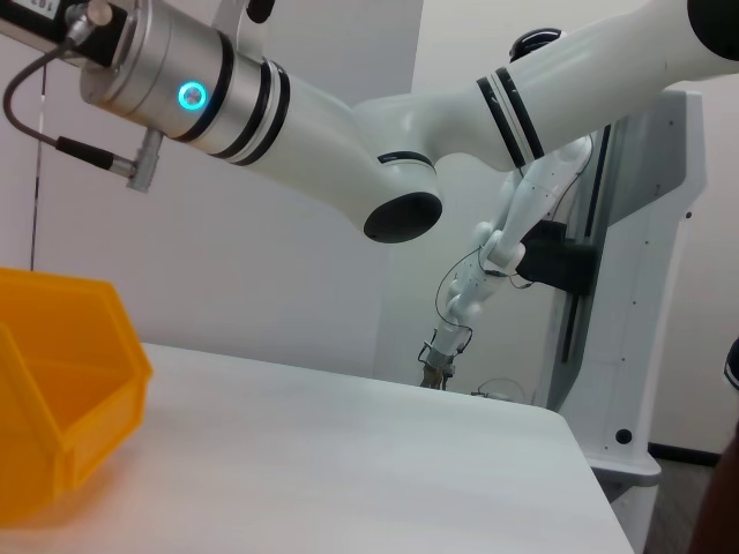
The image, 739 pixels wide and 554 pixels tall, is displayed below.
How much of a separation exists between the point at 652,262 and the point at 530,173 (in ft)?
1.370

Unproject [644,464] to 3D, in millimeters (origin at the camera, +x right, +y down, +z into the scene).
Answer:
(812, 532, 2040)

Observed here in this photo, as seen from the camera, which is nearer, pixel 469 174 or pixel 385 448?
pixel 385 448

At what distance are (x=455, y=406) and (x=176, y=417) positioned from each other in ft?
0.919

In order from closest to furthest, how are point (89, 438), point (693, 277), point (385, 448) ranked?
point (89, 438), point (385, 448), point (693, 277)

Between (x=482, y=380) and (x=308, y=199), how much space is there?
7.037 ft

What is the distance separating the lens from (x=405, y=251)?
9.267ft

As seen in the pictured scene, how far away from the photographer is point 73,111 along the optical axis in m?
0.784

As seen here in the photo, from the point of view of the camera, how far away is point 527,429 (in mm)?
676

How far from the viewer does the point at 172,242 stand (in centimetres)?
79.9

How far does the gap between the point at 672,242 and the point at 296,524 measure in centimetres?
172.2

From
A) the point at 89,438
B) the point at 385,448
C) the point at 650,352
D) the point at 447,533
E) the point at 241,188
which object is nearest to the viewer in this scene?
the point at 89,438

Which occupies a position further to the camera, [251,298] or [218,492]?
[251,298]

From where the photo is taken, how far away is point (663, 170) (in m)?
1.867

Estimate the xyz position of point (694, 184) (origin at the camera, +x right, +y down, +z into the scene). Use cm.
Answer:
(87.1, -25.1, 186.1)

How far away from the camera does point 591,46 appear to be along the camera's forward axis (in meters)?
0.512

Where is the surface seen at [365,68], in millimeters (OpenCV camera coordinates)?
(4, -228, 762)

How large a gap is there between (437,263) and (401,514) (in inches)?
93.30

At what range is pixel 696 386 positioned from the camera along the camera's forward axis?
9.251 feet

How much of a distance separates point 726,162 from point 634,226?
1049 millimetres

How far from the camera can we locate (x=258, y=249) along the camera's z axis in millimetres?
794

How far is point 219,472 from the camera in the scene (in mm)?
498

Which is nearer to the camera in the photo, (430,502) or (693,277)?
(430,502)
